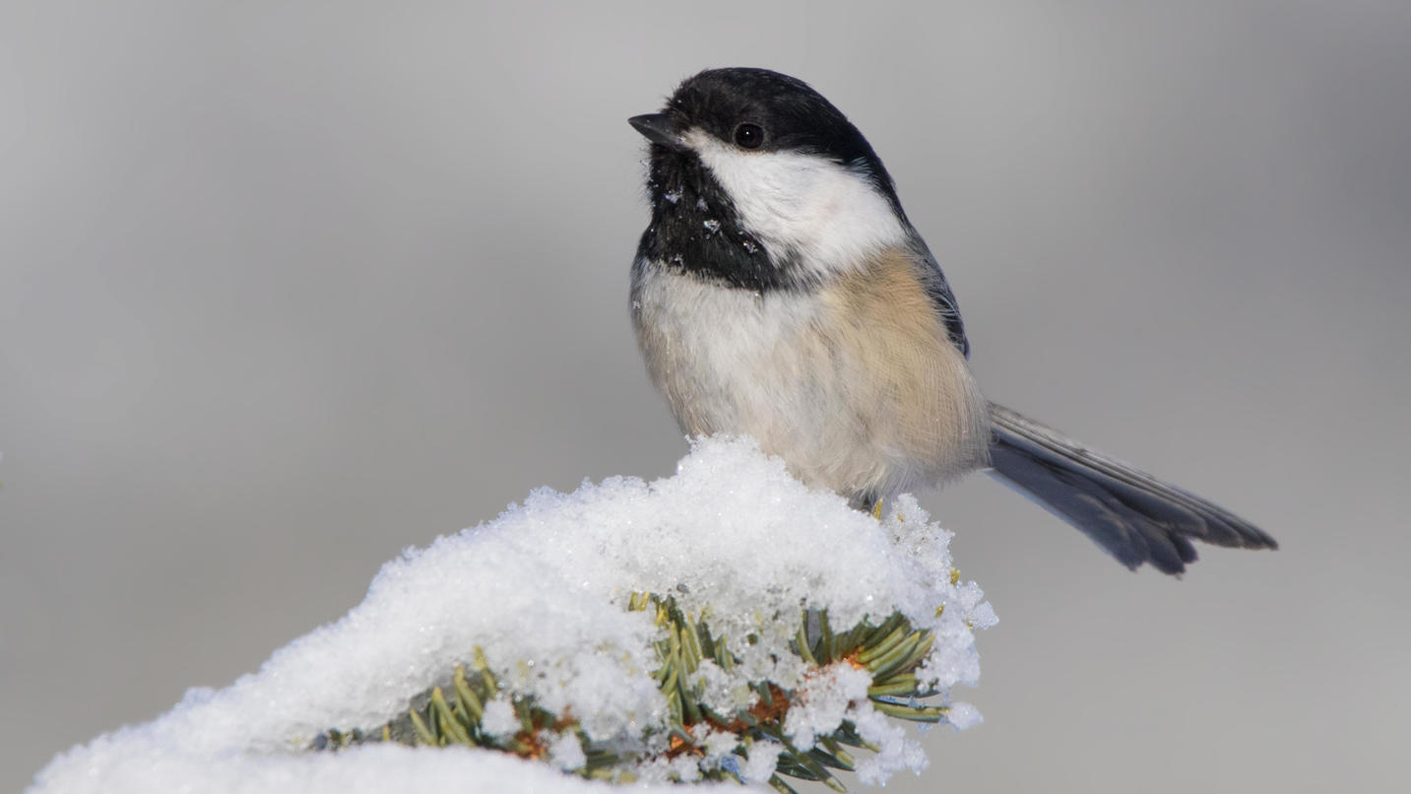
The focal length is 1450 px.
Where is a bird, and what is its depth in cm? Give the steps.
Position in the image: (848, 322)
Edge pixels: (628, 119), (1182, 571)
Apparent size = sqrt((1182 - 628)**2 + (571 - 119)**2) = 715 px
Real size ~ 10.7 cm
Distance = focal length * real size / apparent size = 1450 * 10.7 / 715 = 21.7 cm
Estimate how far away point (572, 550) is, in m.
0.151
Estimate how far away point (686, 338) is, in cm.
21.3
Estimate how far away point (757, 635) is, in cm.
14.5
